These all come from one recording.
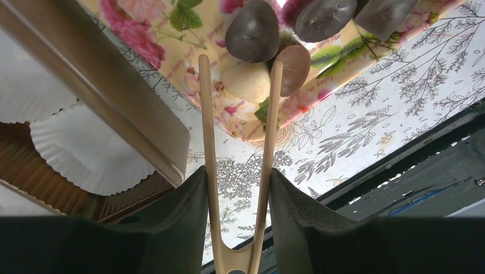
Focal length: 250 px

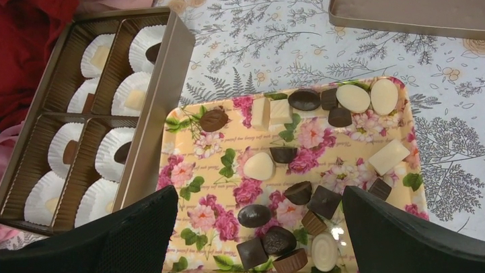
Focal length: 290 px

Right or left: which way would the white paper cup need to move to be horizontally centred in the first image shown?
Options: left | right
right
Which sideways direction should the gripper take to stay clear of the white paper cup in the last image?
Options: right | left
right
